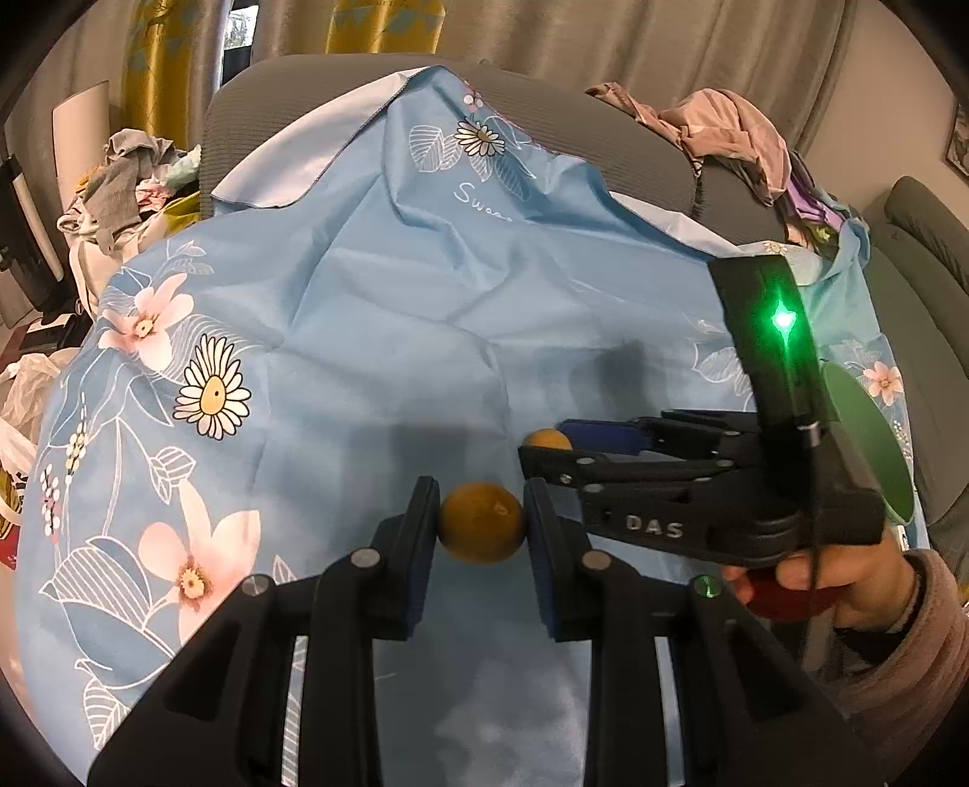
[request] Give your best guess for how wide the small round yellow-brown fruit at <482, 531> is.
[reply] 2.5 cm
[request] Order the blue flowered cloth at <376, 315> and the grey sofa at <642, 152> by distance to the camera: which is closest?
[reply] The blue flowered cloth
